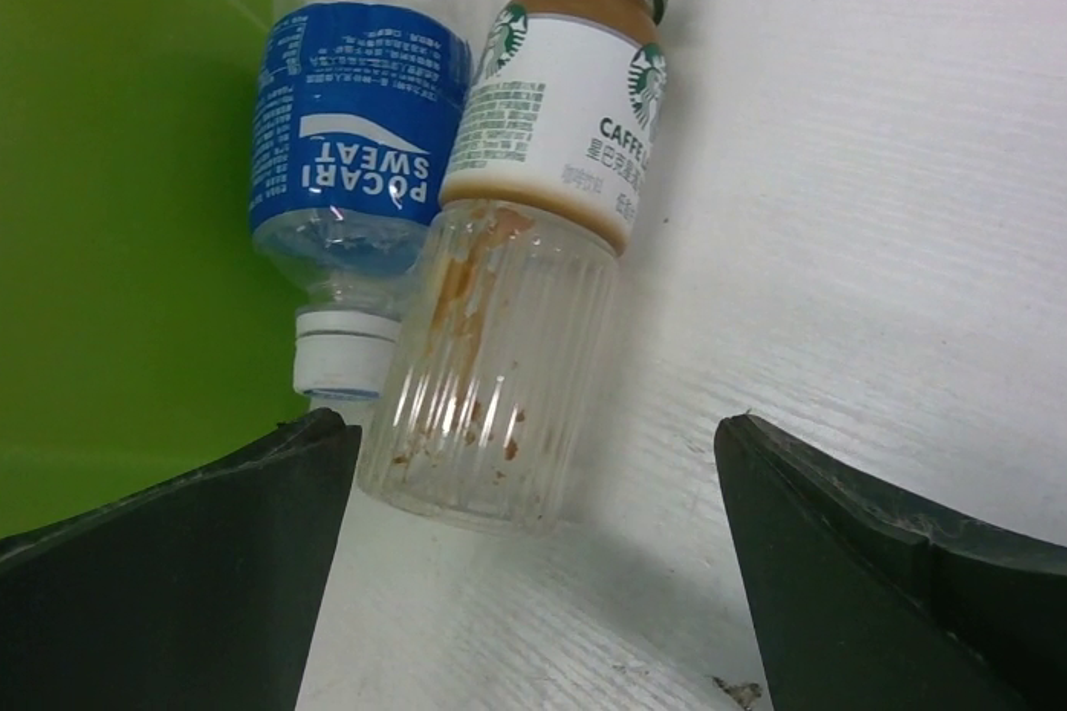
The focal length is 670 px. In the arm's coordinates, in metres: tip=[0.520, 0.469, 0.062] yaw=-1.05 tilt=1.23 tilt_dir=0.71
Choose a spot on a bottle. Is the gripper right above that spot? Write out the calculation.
Bottle: at (473, 435)
Spot straight below the gripper: (543, 427)
Gap right in the image ≈ -0.013 m
Gap up in the image ≈ -0.002 m
Image right, in the arm's axes = (cos(yaw), sin(yaw)) = (cos(-1.05), sin(-1.05)) = (0.498, -0.867)
Image up, in the arm's axes = (-sin(yaw), cos(yaw)) = (0.867, 0.498)
Move = gap right * image right + gap up * image up = -0.013 * (0.498, -0.867) + (-0.002) * (0.867, 0.498) = (-0.008, 0.010) m
Goal = tip + move = (0.520, 0.469) + (-0.008, 0.010) = (0.512, 0.479) m
Length of the move = sqrt((-0.008)^2 + 0.010^2) = 0.013 m
Lined up (within 0.02 m)? 0.013 < 0.02, so yes
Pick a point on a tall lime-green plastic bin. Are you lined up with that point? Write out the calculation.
Tall lime-green plastic bin: at (100, 312)
Spot straight below the gripper: (543, 427)
Gap right in the image ≈ -0.110 m
Gap up in the image ≈ 0.033 m
Image right, in the arm's axes = (cos(yaw), sin(yaw)) = (cos(-1.05), sin(-1.05)) = (0.498, -0.867)
Image up, in the arm's axes = (-sin(yaw), cos(yaw)) = (0.867, 0.498)
Move = gap right * image right + gap up * image up = -0.110 * (0.498, -0.867) + 0.033 * (0.867, 0.498) = (-0.026, 0.112) m
Goal = tip + move = (0.520, 0.469) + (-0.026, 0.112) = (0.494, 0.581) m
Length of the move = sqrt((-0.026)^2 + 0.112^2) = 0.115 m
Lined up (within 0.02 m)? 0.115 >= 0.02, so no
